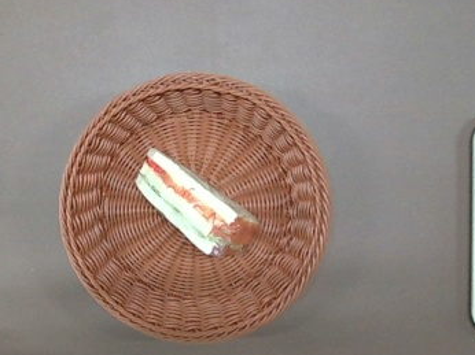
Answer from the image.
Prompt: Does the wicker basket at (x=107, y=267) exceed the width that fits between gripper fingers opened to 0.1m? Return JSON.
Response: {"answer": true}

Prompt: Toward which side of the frame must the wicker basket at (x=107, y=267) be moved to get to the sandwich at (x=197, y=202)? Say left or right. Return JSON.
Response: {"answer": "right"}

Prompt: which way does the wicker basket at (x=107, y=267) move in the image to get to the sandwich at (x=197, y=202), up or down? Return JSON.
Response: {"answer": "up"}

